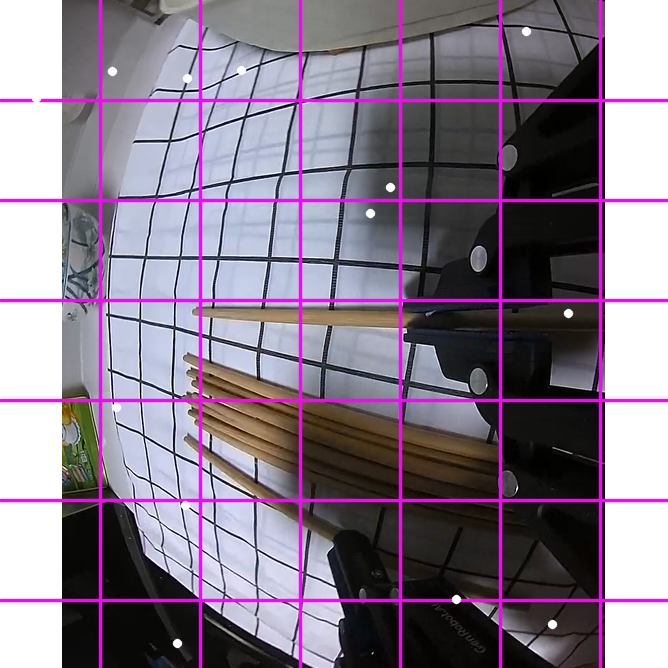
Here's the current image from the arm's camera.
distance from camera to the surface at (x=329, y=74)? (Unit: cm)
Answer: 13.9
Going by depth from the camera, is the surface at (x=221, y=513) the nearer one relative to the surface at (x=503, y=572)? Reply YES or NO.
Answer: NO.
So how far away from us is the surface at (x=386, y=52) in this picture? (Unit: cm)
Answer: 12.3
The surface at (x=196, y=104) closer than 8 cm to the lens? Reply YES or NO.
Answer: NO.
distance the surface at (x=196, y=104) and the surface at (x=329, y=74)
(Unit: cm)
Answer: 12.1
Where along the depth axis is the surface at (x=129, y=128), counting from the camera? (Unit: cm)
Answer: 25.6
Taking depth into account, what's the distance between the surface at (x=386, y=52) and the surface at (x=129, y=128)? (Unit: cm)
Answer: 30.4
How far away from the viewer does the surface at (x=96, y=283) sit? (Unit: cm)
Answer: 22.9
